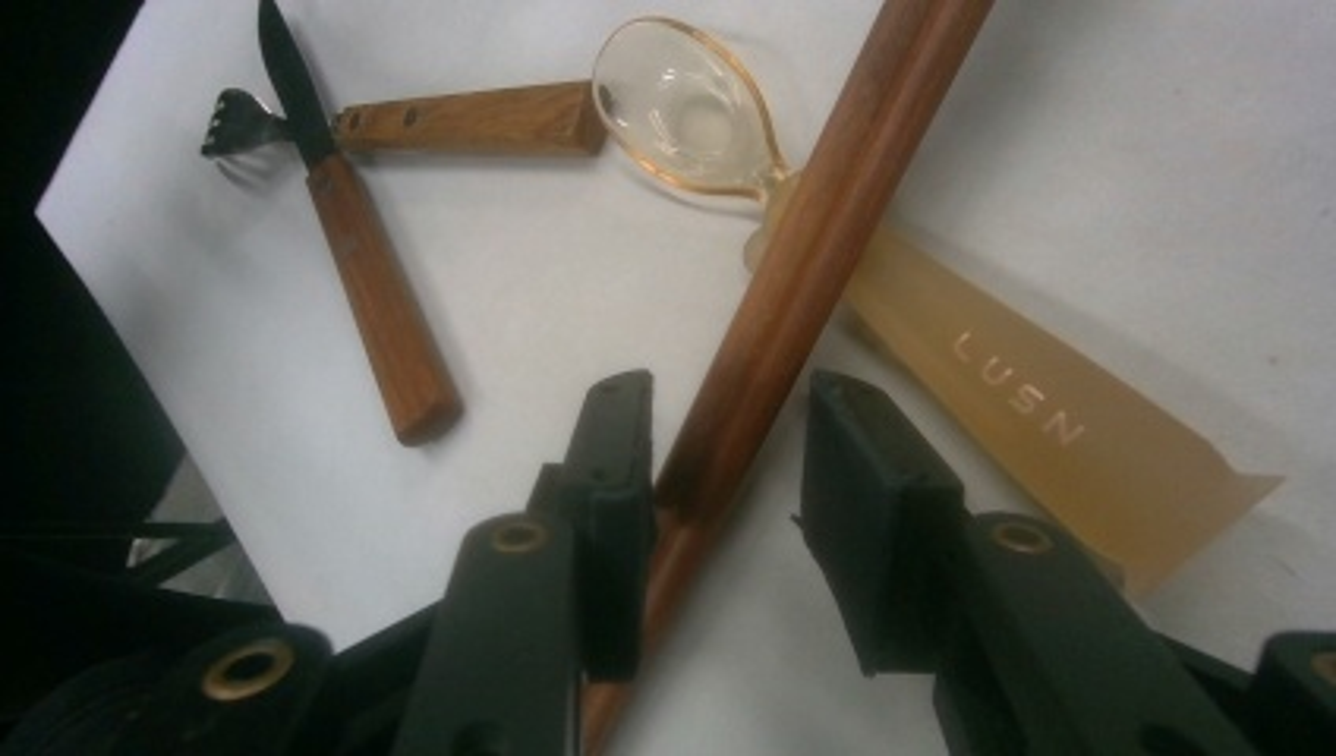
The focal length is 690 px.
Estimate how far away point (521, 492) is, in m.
0.147
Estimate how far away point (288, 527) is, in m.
0.189
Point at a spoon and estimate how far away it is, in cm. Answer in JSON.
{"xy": [1082, 439], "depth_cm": 8.1}
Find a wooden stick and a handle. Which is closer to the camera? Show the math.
Wooden stick: pixel (773, 319), depth ≈ 10.5 cm
Handle: pixel (420, 395), depth ≈ 15.6 cm
Depths: 10.5 < 15.6
Answer: wooden stick
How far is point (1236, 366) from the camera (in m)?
0.088
